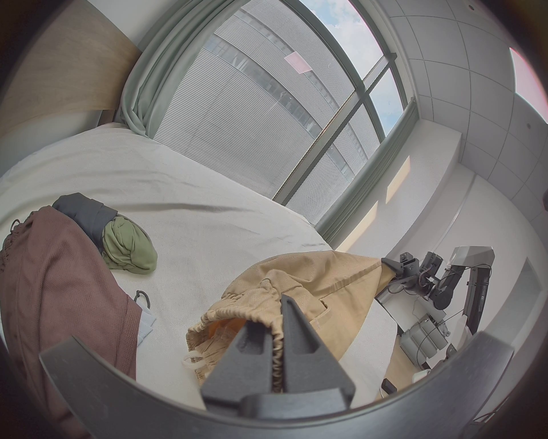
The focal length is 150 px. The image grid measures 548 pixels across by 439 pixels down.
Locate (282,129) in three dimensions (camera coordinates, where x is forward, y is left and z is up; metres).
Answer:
(1.236, -0.086, 0.833)

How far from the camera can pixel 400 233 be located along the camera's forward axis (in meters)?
1.554

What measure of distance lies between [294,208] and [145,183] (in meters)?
1.451

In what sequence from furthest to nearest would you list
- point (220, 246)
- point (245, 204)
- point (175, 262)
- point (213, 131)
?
point (213, 131) > point (245, 204) > point (220, 246) > point (175, 262)

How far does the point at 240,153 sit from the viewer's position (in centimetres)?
121.6

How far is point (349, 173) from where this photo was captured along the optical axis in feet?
5.807

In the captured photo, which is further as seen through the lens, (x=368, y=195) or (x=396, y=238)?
(x=368, y=195)

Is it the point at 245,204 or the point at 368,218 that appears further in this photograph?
the point at 368,218

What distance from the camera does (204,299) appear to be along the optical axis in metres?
0.268

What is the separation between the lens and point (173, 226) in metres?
0.369

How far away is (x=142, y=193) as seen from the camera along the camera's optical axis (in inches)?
14.24

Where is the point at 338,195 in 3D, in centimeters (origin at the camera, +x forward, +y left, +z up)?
(191.0, -88.2, 33.3)

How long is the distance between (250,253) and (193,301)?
0.267 meters

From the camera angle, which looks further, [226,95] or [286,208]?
[286,208]

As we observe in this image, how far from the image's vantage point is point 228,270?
0.380m

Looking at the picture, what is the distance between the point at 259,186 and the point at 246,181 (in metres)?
0.161

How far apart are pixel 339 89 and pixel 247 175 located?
1.364 meters

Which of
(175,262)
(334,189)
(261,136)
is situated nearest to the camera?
(175,262)

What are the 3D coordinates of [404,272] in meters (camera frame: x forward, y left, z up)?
(0.303, -0.353, -0.142)

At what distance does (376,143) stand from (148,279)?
8.513 feet

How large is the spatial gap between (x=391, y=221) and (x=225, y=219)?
2090mm

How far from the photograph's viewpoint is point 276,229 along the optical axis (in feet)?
2.791

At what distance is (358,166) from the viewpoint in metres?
1.780
